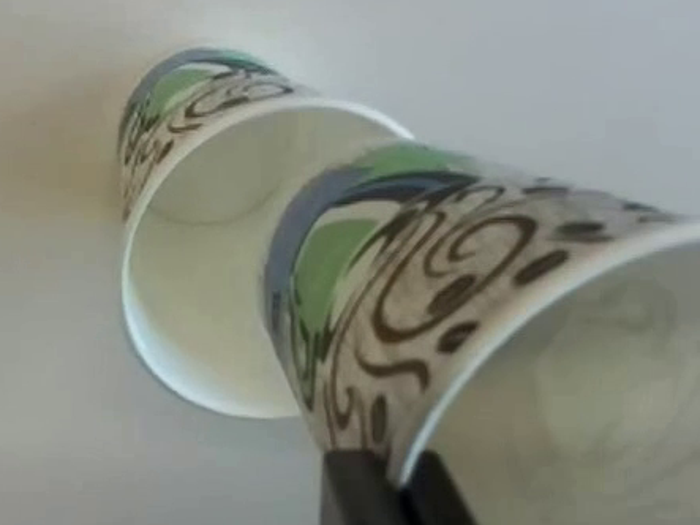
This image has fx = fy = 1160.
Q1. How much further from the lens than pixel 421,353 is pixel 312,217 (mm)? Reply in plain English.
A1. by 76 millimeters

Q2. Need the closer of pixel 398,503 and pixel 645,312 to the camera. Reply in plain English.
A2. That would be pixel 398,503.

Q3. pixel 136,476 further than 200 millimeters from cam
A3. yep

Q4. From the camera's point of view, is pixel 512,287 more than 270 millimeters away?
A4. nope

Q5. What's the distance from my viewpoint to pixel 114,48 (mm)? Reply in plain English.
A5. Pixel 114,48 sits about 373 millimeters away.

